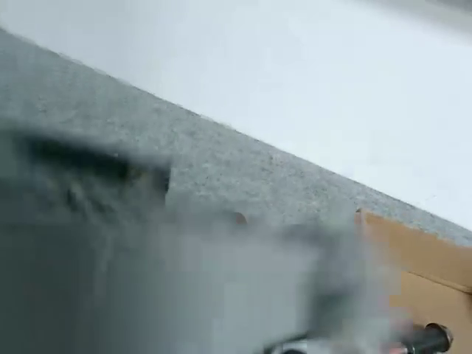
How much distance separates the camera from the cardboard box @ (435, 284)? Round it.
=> 32 centimetres.
